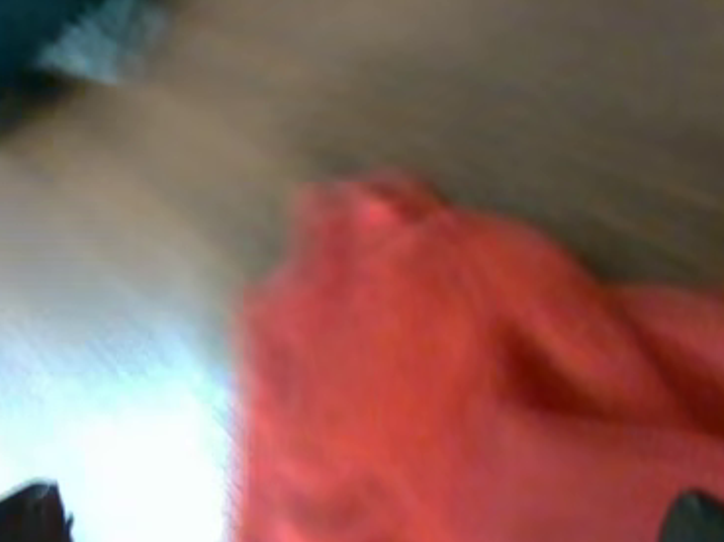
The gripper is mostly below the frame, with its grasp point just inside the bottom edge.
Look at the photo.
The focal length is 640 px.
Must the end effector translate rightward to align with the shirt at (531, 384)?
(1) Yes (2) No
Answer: (1)
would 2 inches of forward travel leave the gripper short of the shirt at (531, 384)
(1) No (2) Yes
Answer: (2)
